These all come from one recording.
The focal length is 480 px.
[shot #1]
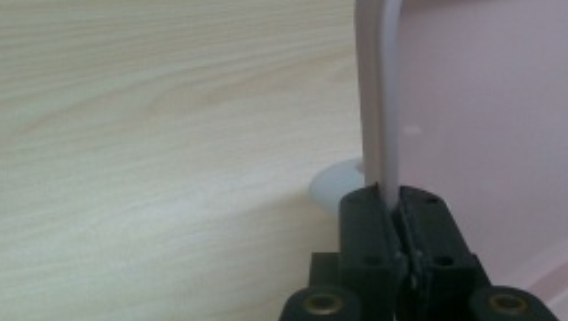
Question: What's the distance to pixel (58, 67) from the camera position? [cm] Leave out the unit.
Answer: 29.0

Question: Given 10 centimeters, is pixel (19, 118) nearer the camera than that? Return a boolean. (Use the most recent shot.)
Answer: false

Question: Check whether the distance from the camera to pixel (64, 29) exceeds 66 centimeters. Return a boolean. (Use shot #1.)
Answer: false

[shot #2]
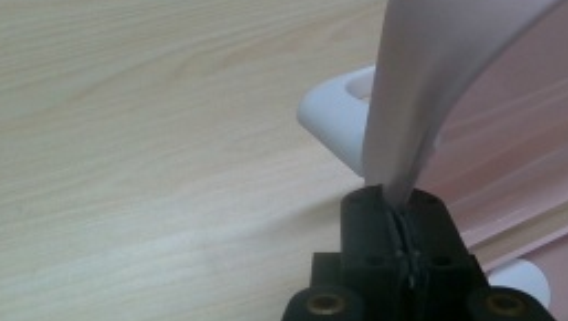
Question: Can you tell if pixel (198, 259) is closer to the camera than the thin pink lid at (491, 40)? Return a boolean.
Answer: false

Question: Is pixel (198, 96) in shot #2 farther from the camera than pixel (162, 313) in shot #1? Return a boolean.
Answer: true

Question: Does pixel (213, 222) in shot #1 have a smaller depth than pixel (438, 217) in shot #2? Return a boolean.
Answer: false

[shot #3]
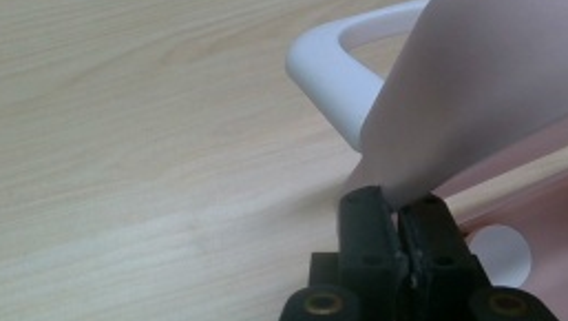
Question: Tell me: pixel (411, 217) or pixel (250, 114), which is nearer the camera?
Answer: pixel (411, 217)

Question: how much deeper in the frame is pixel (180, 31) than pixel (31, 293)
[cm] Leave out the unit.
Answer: 5.1

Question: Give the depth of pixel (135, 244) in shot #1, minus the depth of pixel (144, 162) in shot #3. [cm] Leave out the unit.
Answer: -6.3

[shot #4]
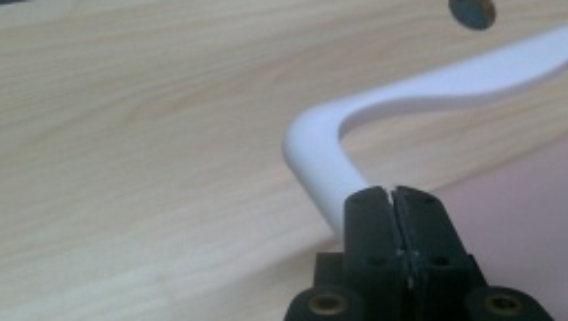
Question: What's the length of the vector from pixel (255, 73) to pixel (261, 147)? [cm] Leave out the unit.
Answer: 6.2

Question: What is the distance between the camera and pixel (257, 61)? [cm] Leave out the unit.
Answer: 40.0

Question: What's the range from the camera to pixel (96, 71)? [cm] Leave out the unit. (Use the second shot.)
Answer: 34.8

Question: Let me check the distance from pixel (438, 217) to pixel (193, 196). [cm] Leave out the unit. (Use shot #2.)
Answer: 25.2

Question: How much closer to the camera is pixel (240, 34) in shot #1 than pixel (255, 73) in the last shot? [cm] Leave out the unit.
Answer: 8.9

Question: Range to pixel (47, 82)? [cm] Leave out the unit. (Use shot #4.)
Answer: 37.3

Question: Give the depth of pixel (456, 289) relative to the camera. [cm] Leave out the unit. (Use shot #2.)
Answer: 7.5

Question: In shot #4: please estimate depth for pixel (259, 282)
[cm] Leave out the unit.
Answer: 34.0

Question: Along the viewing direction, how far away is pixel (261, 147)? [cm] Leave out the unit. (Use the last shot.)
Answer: 37.5

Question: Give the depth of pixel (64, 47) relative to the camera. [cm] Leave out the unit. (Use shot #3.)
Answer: 35.9

